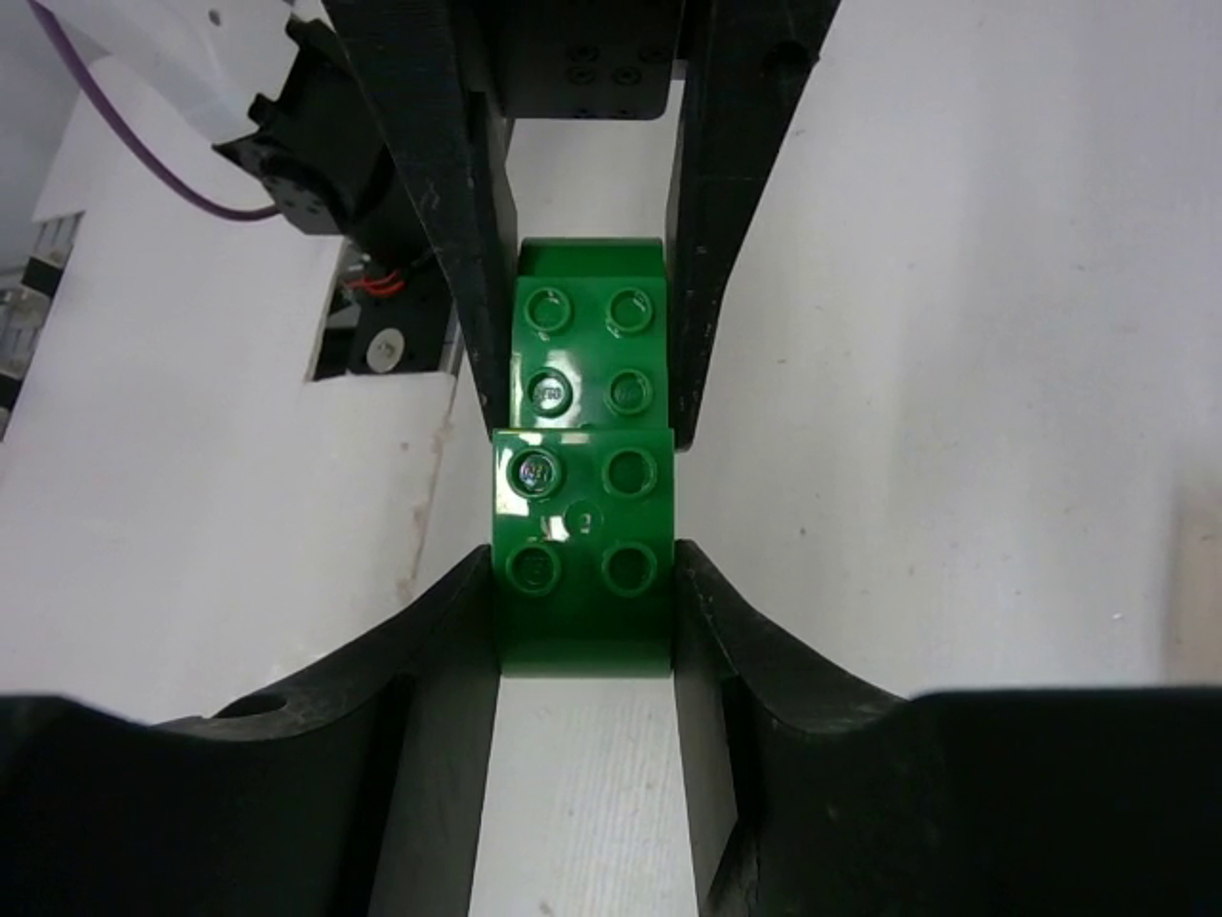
Input: Estimate the physical length of the green studded plastic brick @ column 583, row 501 from the picture. (Unit: cm) A rough figure will do.
Output: about 4 cm
Input: Determine whether the green studded plastic brick @ column 583, row 501 is narrower than 7 cm.
Output: yep
Input: What's the camera depth reading for the green studded plastic brick @ column 583, row 501? (Unit: cm) A rough figure will do.
Output: about 13 cm
